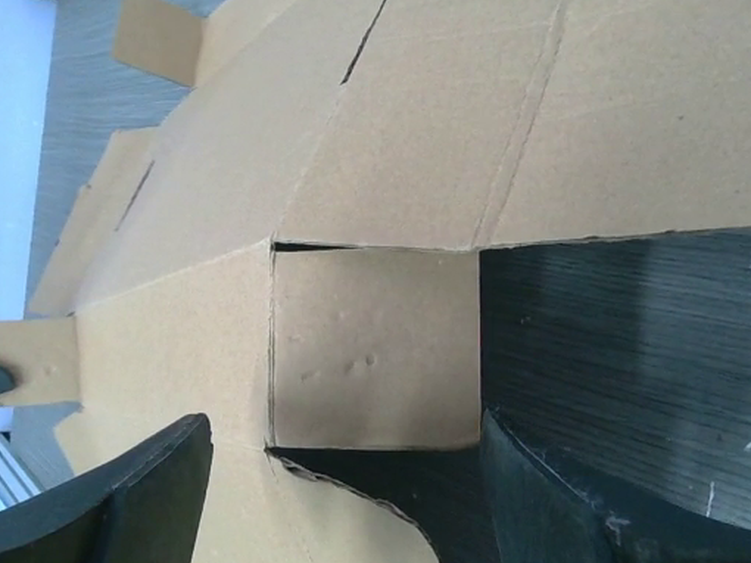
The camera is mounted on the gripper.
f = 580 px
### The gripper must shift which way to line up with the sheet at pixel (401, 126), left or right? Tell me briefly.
Right, that's it.

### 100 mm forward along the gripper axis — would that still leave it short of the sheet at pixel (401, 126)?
No.

